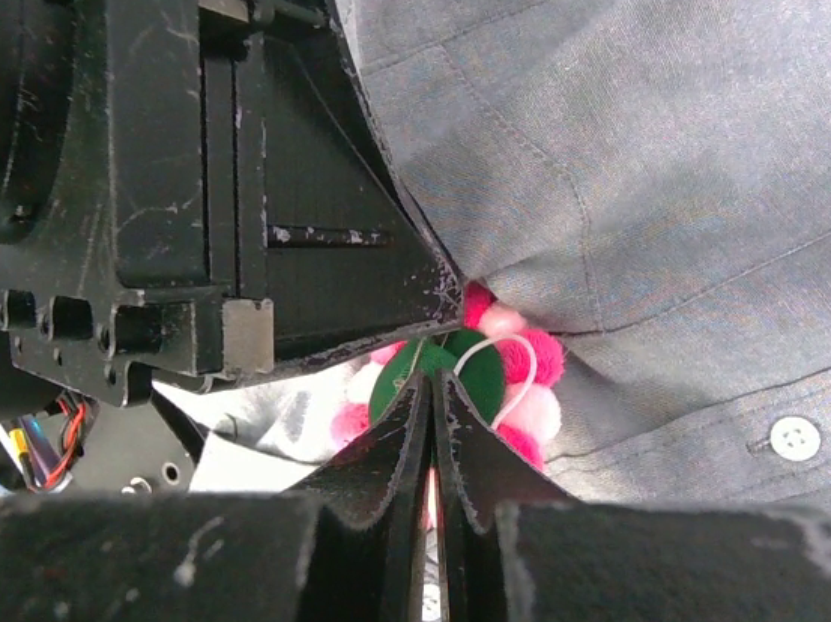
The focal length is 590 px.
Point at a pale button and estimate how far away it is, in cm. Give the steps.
Position in the image: (795, 436)
Edge pixels: (785, 459), (804, 420)
Size in the image = sqrt((804 - 785)^2 + (459 - 420)^2) = 43 px
True size ≈ 1.2 cm
Distance = focal length * true size / size in the image = 590 * 1.2 / 43 = 16.5 cm
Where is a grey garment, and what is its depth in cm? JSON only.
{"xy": [658, 134], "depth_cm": 15.3}
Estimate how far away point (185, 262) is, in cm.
7.3
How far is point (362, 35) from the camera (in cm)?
18.1
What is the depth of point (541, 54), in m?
0.15
